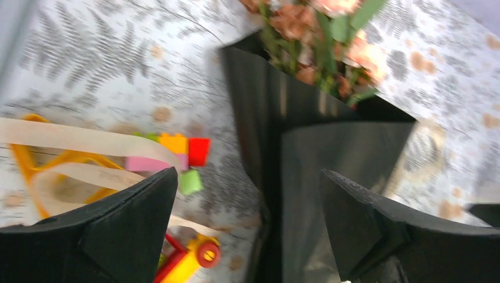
Operator: To guard the cream printed ribbon at (26,132) against a sideways collision with the bouquet at (313,35), on which side of the cream printed ribbon at (26,132) should a bumper go, right or left? Format: JSON
Robot: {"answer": "right"}
Operator: To set a cup down as far from the cream printed ribbon at (26,132) as possible, which side of the image should it go on, left or right? Format: JSON
Robot: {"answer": "right"}
